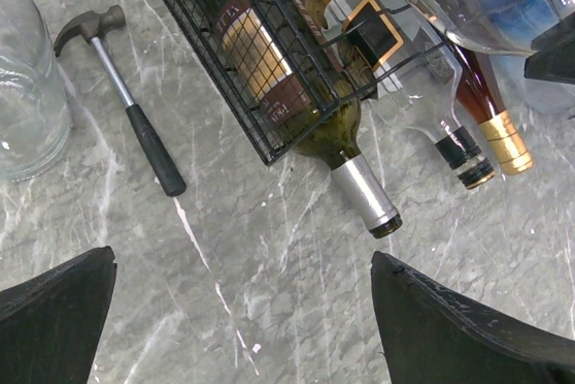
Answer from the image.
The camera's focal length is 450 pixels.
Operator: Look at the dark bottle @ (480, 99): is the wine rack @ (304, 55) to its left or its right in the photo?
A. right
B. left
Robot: B.
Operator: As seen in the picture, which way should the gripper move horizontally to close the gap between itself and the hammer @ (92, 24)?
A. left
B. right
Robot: A.
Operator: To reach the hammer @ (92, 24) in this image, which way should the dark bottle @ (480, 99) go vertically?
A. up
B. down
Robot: A.
